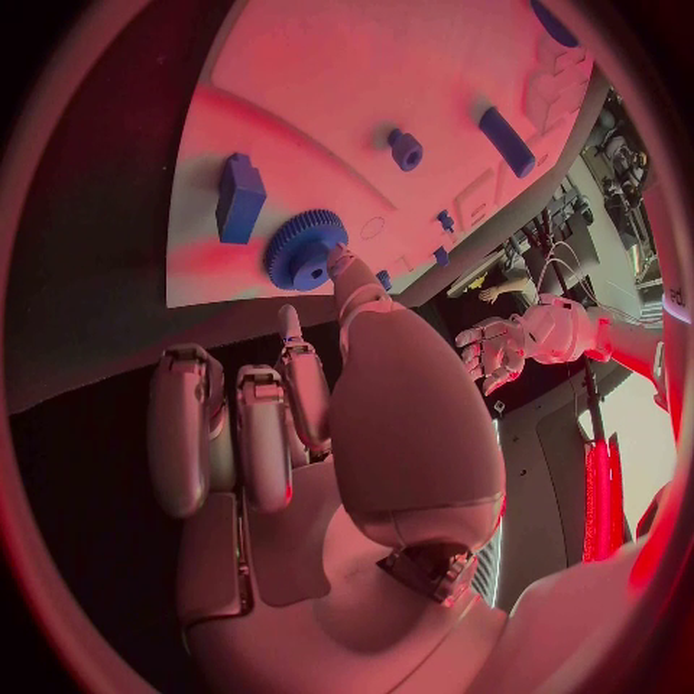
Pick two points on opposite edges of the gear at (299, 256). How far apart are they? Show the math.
Actual size ≈ 5.3 cm
Edge pixels: (283, 288), (325, 209)
Apparent size = √((325 - 283)² + (288 - 209)²) = 89 px
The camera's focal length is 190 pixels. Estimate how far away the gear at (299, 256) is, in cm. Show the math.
Depth = focal length · actual size / apparent size = 190 · 5.3 / 89 = 11.3 cm
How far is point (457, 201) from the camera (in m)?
0.167
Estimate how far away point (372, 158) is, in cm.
7.9
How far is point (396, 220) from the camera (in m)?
0.161
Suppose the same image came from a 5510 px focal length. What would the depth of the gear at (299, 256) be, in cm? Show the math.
Depth = focal length · actual size / apparent size = 5510 · 5.3 / 89 = 328.1 cm
